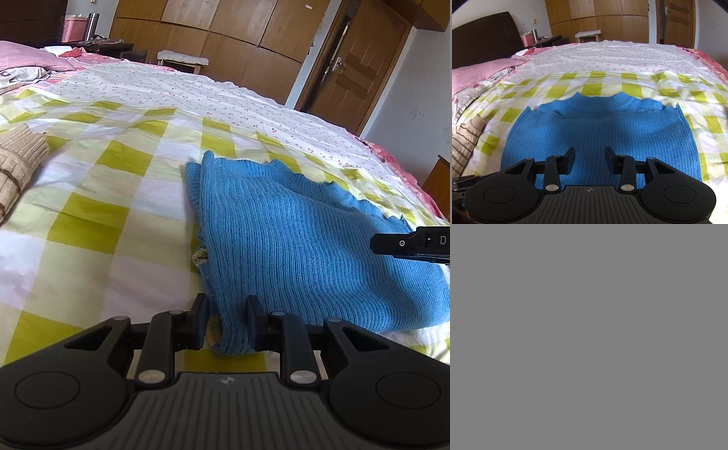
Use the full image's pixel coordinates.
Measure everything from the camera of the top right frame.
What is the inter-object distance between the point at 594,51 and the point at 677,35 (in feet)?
7.643

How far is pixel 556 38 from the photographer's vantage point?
142.6cm

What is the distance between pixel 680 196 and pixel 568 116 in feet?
0.861

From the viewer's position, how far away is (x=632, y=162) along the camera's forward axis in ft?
0.278

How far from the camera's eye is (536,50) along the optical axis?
1142mm

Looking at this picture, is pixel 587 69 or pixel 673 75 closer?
pixel 673 75

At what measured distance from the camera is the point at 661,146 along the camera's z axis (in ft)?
0.571

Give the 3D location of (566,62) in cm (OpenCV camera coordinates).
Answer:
(-13.0, -30.1, 63.6)

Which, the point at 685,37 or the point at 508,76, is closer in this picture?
the point at 508,76

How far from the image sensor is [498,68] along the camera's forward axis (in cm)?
69.2

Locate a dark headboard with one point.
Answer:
(484, 38)

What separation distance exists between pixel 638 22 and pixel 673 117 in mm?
2098

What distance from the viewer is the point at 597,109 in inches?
11.24

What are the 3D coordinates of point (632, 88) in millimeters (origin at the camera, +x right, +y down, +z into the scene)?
(118, -84, 339)

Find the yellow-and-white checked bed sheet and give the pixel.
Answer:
(593, 88)

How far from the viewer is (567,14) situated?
1621 mm

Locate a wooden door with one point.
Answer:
(679, 22)

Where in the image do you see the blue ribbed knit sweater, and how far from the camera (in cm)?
[598, 134], 21.4 cm

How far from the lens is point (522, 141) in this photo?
22.0 centimetres

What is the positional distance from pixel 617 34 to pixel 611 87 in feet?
6.326

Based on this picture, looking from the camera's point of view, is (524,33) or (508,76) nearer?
(508,76)
